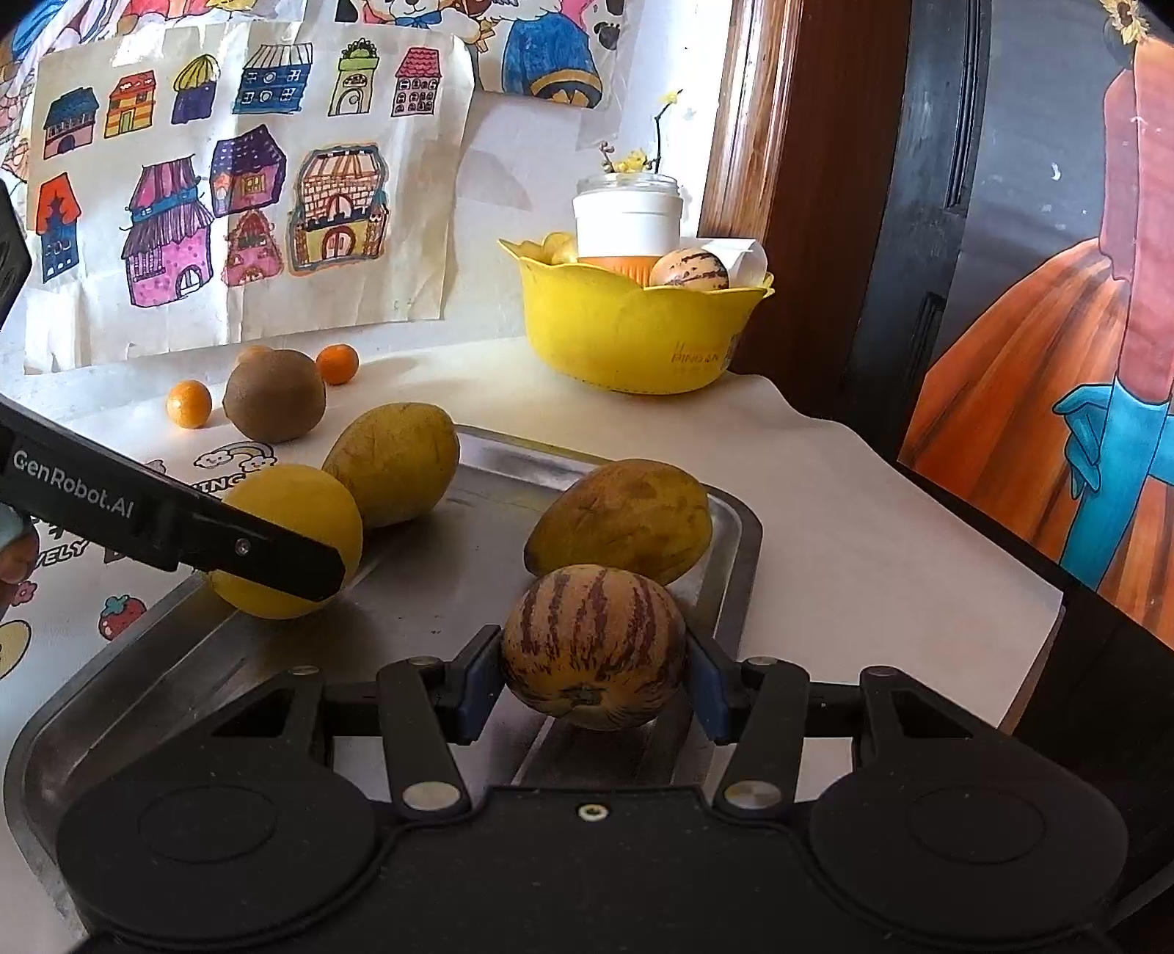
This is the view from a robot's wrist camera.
If the striped brown fruit near (593, 643) is ranked as more distant from the camera than the brownish-yellow fruit near (642, 518), is that ranking correct or wrong?
Wrong
To correct an aim that landed on the yellow lemon near (299, 498) when the brownish-yellow fruit near (642, 518) was the target, which way in the image should it move, right or left?
Right
To widen the gap between the striped brown fruit near (593, 643) and the yellow lemon near (299, 498), which way in the picture should the striped brown fruit near (593, 643) be slid, left or right?
Right
